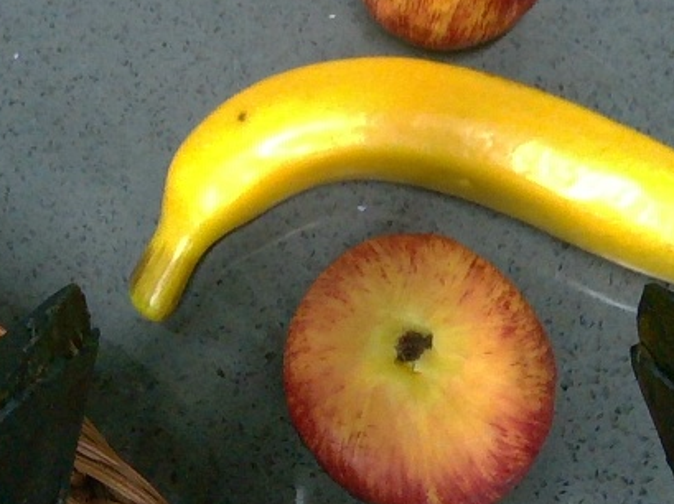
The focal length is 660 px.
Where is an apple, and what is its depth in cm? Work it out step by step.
Position in the image: (421, 361)
Edge pixels: (318, 277), (520, 479)
Span in pixels = sqrt((520 - 318)**2 + (479 - 277)**2) = 286 px
Physical span ~ 6.3 cm
Depth = focal length * physical span / span in pixels = 660 * 6.3 / 286 = 14.5 cm
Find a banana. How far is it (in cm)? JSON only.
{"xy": [495, 142], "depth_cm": 19.3}
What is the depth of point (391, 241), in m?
0.17
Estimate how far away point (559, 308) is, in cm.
20.7
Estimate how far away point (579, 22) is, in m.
0.25
